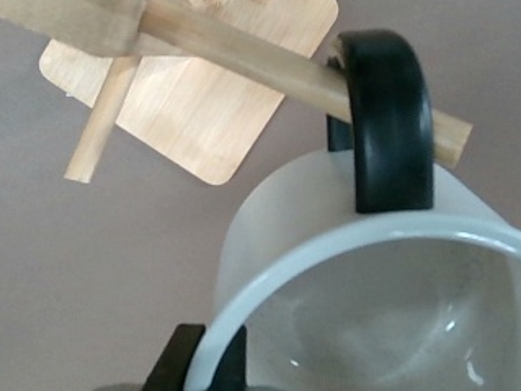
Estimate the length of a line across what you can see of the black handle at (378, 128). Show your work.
Physical size ≈ 3.8 cm
Edges: (372, 32), (384, 211)
Size in pixels = √((384 − 372)² + (211 − 32)²) = 179 px
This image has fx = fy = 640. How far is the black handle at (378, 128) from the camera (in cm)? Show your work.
Distance from the camera = focal length × physical size / size in pixels = 640 × 3.8 / 179 = 13.6 cm
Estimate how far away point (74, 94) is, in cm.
45.8
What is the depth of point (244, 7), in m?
0.450
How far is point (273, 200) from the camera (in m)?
0.160
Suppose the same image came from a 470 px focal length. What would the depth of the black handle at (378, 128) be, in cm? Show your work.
Distance from the camera = focal length × physical size / size in pixels = 470 × 3.8 / 179 = 10.0 cm
